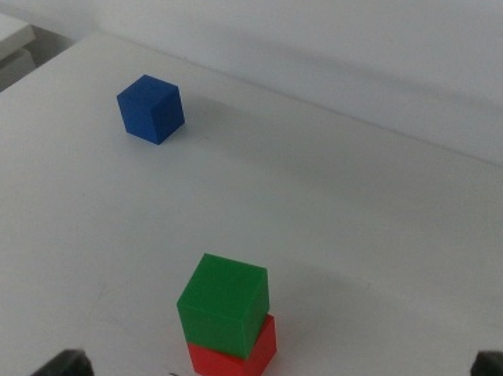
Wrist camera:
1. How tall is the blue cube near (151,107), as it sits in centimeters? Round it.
About 5 cm
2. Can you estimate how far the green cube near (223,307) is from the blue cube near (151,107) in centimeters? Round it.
About 33 cm
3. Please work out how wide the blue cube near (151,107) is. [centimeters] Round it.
About 8 cm
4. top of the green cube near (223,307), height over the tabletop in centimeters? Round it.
About 11 cm
